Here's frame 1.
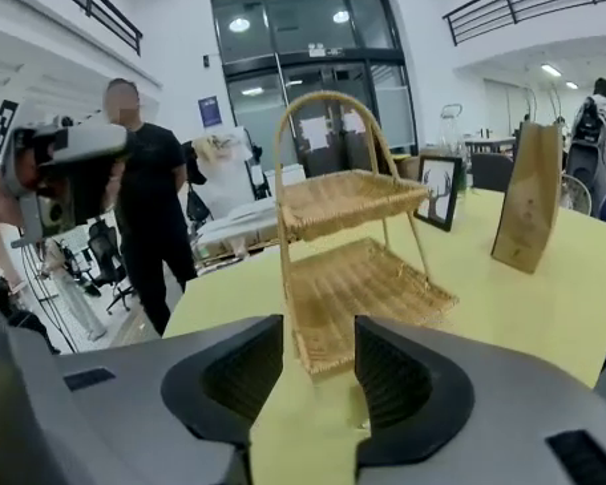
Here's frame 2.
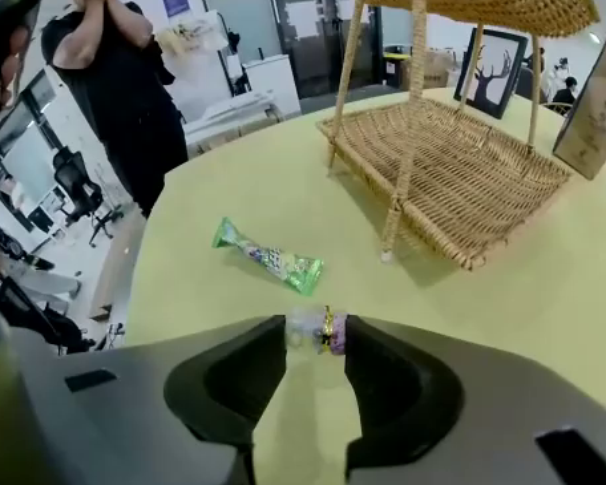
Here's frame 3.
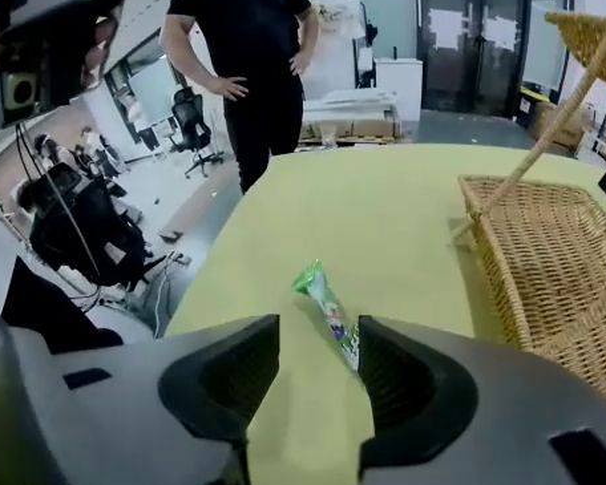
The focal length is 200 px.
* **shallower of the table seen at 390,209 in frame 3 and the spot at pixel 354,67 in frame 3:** table seen at 390,209 in frame 3
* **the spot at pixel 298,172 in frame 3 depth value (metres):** 0.35
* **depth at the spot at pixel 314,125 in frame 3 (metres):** 1.76
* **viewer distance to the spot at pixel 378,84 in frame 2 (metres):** 2.74
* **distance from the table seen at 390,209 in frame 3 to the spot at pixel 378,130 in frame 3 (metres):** 1.80
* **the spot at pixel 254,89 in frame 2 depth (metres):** 2.12
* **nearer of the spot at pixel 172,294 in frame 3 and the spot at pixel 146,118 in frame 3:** spot at pixel 172,294 in frame 3
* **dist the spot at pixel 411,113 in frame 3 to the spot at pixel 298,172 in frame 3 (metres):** 2.69
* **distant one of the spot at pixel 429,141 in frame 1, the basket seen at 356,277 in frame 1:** spot at pixel 429,141 in frame 1
